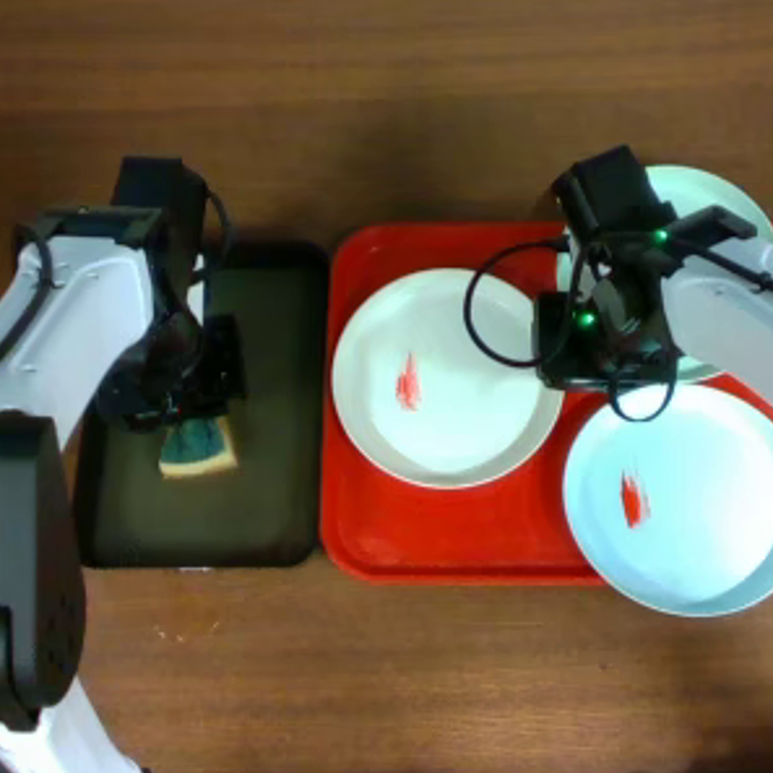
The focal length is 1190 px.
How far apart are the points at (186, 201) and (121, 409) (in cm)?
15.4
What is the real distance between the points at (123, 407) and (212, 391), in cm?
6.0
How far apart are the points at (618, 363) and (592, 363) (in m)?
0.024
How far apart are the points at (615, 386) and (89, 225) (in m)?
0.383
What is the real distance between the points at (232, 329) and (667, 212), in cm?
31.4
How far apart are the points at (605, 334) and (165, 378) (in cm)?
29.3
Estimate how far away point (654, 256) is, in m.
0.671
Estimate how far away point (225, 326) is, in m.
0.841
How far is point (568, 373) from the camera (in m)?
0.833
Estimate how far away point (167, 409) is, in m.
0.815
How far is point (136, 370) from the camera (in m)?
0.767
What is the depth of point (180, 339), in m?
0.754
